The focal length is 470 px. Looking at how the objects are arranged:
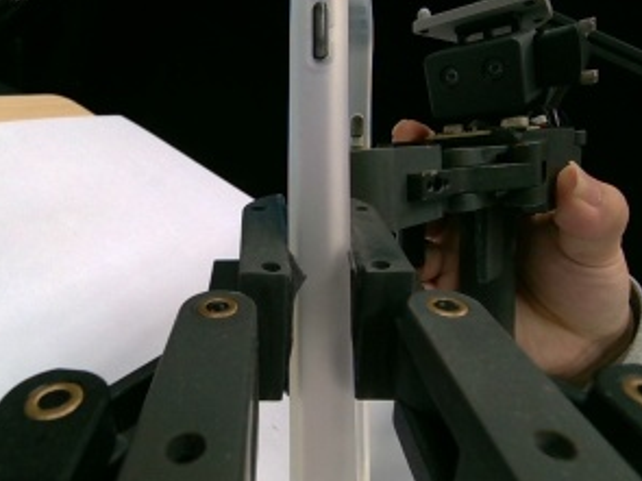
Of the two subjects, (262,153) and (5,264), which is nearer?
(5,264)

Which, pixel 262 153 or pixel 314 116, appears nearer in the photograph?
pixel 314 116

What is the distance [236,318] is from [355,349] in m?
0.026

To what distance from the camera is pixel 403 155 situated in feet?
0.562

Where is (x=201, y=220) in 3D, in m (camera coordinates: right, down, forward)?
(-0.121, -0.020, 0.467)

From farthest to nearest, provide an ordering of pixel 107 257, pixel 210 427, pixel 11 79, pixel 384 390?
1. pixel 11 79
2. pixel 107 257
3. pixel 384 390
4. pixel 210 427

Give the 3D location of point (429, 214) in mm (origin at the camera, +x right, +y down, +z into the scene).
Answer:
(42, -10, 188)

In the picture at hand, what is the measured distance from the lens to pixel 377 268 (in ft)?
0.283

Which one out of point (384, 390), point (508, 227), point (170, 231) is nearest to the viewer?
point (384, 390)

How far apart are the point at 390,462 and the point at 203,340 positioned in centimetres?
29.0

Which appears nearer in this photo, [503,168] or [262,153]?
[503,168]

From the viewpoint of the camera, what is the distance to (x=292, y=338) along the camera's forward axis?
0.301 feet

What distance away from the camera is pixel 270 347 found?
84mm

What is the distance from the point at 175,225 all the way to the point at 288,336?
375 millimetres

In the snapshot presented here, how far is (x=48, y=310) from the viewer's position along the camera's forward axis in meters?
0.286

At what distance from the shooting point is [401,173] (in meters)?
0.171

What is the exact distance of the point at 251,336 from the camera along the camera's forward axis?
0.224ft

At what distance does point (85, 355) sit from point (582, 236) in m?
0.272

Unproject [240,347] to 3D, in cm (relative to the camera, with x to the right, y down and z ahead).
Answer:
(-1.1, 1.5, 6.6)

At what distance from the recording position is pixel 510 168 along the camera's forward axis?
19.7 cm

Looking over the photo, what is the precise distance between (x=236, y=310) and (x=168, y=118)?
1.286 m

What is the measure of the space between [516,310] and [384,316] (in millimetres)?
205

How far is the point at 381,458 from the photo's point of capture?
1.041ft
